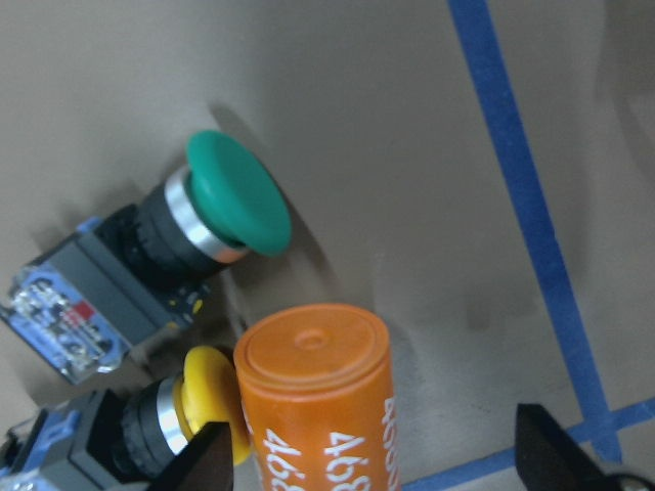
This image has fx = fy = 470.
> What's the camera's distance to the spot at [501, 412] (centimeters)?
18.2 cm
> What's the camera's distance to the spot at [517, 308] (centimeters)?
16.7 cm
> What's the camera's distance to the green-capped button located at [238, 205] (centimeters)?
12.1 cm
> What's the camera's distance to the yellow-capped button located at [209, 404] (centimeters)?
14.1 cm
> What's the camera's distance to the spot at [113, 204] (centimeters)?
15.3 cm
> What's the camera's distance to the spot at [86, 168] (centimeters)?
14.8 cm
